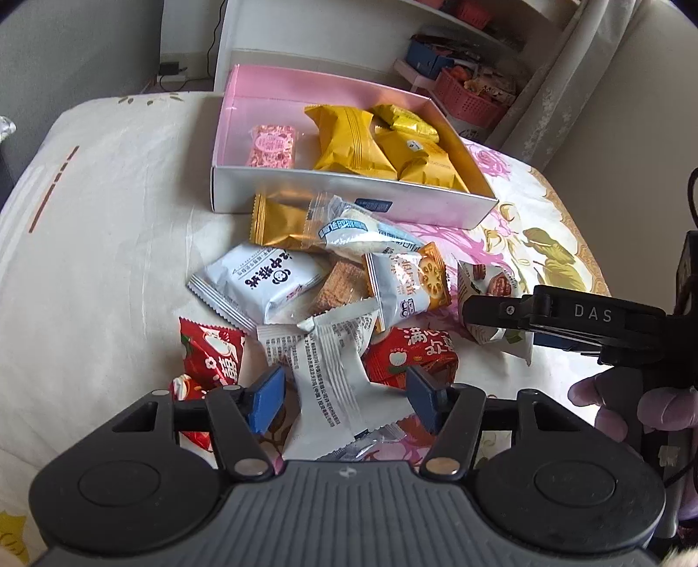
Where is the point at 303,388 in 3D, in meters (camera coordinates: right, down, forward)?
(-0.020, 0.044, 0.149)

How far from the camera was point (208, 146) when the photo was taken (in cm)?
25.8

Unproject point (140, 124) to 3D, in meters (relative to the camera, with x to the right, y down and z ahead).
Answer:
(-0.208, -0.174, 0.246)

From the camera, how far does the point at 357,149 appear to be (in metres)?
0.25

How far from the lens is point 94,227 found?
186 mm

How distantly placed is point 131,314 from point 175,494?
0.16 meters

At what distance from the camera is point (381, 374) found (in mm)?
187

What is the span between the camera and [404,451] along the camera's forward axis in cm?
18.5

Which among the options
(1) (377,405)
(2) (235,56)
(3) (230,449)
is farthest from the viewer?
(2) (235,56)

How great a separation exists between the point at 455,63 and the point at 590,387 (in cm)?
108.7

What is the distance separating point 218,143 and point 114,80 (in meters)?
0.61

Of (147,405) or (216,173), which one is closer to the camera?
(147,405)

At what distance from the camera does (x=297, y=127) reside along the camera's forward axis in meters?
0.31

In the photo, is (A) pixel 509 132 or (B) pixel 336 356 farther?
(A) pixel 509 132

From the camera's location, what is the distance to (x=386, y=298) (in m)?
0.21

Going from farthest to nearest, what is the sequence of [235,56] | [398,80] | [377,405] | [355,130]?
[398,80], [235,56], [355,130], [377,405]

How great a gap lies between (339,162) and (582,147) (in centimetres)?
94.3

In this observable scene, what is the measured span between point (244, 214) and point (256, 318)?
0.300 feet

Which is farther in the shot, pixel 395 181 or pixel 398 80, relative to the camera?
pixel 398 80

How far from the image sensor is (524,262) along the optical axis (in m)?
0.32

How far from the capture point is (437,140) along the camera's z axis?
332 millimetres

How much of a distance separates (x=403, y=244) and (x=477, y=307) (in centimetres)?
7.1

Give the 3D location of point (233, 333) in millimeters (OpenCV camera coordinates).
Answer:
(-66, 22, 183)
